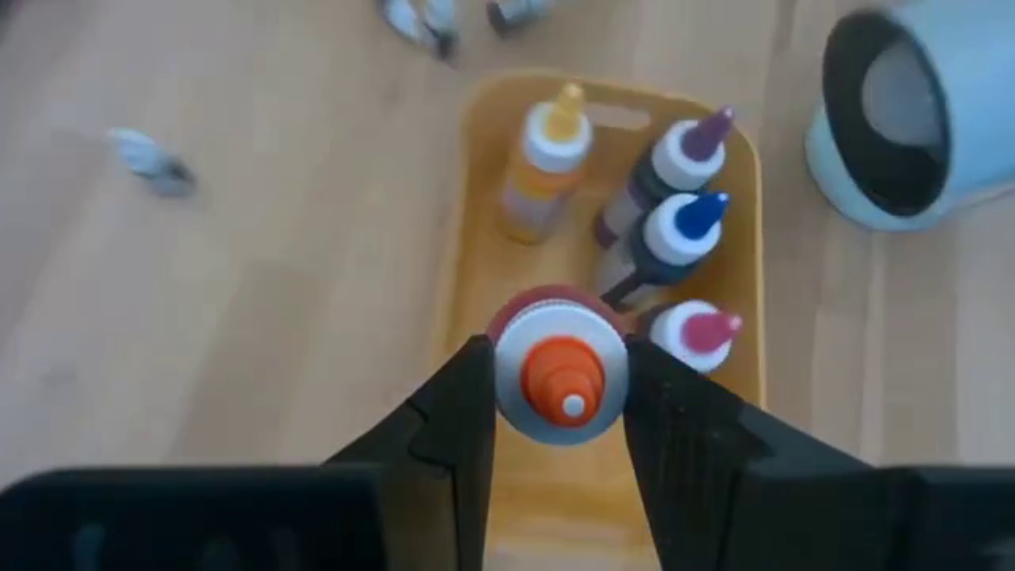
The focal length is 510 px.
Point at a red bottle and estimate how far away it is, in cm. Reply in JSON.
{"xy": [554, 370], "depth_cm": 9.1}
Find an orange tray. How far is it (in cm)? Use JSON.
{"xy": [474, 143], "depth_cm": 27.2}
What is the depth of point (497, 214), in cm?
30.5
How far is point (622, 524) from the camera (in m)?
0.242
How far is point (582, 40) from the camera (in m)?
0.361
